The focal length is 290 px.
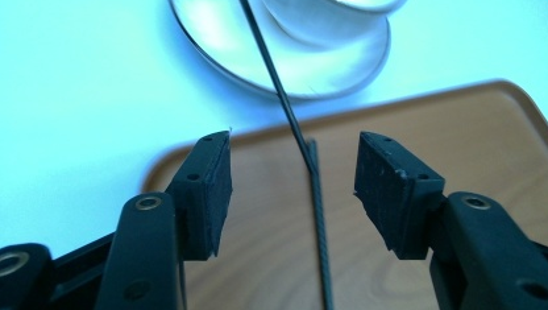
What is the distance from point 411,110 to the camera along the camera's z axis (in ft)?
0.82

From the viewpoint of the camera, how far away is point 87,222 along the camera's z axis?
159mm

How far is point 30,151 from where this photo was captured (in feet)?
0.53

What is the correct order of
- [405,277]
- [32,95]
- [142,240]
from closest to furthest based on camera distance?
1. [142,240]
2. [32,95]
3. [405,277]

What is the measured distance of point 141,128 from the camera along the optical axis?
18.6 centimetres

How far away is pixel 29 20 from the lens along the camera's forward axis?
18.9cm

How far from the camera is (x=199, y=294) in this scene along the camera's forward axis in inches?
6.28

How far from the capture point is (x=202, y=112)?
20.2 cm

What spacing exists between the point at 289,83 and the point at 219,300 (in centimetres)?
15.6

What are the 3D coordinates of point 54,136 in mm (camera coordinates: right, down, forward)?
(-130, -11, 169)

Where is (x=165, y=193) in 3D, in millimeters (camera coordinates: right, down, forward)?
(-30, 10, 78)

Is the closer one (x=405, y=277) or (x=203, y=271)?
(x=203, y=271)

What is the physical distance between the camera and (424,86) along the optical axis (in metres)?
0.27

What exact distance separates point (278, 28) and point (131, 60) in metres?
0.12

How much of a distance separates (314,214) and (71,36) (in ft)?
0.67

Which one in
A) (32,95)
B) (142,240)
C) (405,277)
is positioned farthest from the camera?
(405,277)

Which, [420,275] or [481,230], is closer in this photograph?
[481,230]

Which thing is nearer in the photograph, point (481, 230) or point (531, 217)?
point (481, 230)

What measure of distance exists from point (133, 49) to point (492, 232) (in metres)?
0.23

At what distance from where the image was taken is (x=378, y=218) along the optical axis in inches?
3.63

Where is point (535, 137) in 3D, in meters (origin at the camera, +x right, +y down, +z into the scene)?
(0.268, -0.018, 0.289)

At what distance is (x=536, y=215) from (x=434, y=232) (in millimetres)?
262

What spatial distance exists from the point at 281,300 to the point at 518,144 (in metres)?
0.28
